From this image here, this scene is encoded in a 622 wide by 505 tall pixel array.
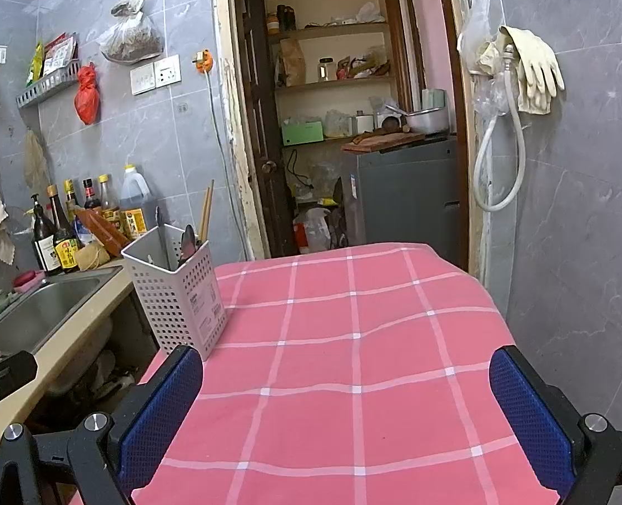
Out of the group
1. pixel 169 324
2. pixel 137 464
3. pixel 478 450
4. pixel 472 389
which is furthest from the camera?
pixel 169 324

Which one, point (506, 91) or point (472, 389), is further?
point (506, 91)

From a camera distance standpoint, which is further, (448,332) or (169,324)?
(169,324)

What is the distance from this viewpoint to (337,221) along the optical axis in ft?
6.655

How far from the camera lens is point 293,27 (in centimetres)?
190.0

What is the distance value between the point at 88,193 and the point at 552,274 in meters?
1.431

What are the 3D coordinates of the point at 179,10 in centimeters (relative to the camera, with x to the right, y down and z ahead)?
(-41.5, -71.8, 78.4)

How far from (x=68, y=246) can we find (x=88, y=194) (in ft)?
0.674

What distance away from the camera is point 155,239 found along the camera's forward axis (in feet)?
1.523

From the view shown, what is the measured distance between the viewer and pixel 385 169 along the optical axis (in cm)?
130.8

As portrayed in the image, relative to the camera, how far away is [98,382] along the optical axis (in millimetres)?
842

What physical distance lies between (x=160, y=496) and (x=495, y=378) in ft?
0.976

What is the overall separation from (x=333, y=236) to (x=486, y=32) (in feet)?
4.709

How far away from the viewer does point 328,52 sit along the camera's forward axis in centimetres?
203.3

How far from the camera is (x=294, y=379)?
379 millimetres

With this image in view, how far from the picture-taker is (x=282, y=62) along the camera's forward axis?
1980 mm

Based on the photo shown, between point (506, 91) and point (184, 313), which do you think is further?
point (506, 91)

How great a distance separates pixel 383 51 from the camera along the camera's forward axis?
1986 millimetres

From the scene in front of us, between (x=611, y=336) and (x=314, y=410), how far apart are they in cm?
68.2

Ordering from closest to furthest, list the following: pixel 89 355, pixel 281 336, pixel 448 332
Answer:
pixel 448 332 → pixel 281 336 → pixel 89 355

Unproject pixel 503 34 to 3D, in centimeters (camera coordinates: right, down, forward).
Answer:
(47.8, -56.4, 64.3)

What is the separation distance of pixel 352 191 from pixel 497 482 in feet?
4.396

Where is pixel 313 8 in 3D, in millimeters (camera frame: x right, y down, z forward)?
(-20, -1647, 1893)
